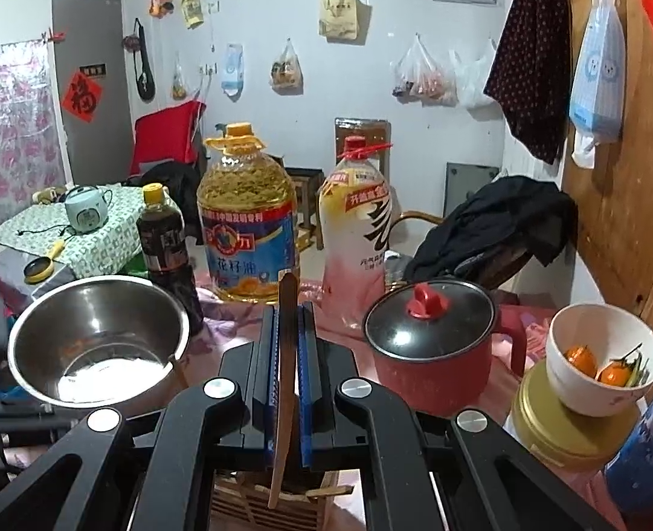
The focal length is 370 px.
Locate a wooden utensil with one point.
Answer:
[286,367]

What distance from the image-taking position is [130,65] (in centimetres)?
254.9

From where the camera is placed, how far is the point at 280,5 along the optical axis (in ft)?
6.94

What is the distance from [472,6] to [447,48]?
0.34m

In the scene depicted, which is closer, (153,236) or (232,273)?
(153,236)

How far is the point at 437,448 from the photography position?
69mm

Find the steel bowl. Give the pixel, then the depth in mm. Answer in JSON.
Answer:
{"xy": [99, 349], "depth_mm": 530}

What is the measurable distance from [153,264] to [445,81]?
2.15m

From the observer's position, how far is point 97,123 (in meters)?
2.43

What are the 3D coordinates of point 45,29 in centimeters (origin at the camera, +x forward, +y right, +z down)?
(165.8, -196.6, -161.6)

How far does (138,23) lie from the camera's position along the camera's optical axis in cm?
235.7

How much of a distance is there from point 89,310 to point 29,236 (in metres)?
1.61

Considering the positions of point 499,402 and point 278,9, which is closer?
point 499,402

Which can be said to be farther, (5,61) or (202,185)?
(5,61)

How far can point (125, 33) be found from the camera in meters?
2.41

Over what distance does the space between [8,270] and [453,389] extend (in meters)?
1.88

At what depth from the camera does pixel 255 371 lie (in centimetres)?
9.1

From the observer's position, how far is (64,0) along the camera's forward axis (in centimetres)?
170.2

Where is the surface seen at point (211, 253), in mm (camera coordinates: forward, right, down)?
(610, -194, -18)
